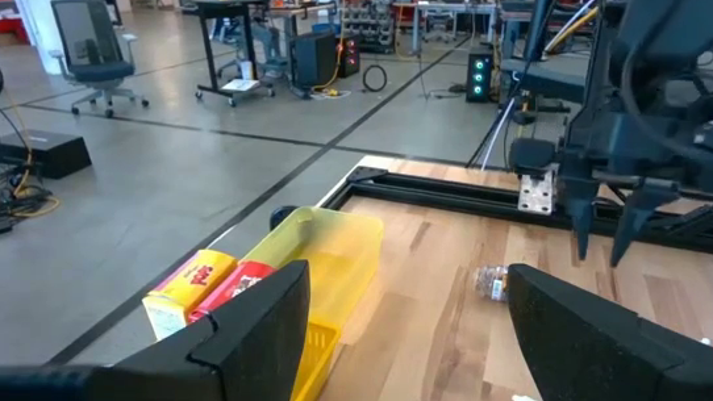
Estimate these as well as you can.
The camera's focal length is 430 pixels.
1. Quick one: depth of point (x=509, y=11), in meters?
Close to 3.247 meters.
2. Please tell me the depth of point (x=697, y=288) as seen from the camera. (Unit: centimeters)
Approximately 50.9 centimeters.
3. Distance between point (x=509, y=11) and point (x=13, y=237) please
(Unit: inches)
roughly 139.4 inches
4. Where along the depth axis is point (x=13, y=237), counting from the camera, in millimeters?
2257 millimeters or so.
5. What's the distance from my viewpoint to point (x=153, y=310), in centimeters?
Maybe 34.0 centimeters.
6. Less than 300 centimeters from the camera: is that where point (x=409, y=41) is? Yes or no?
No.
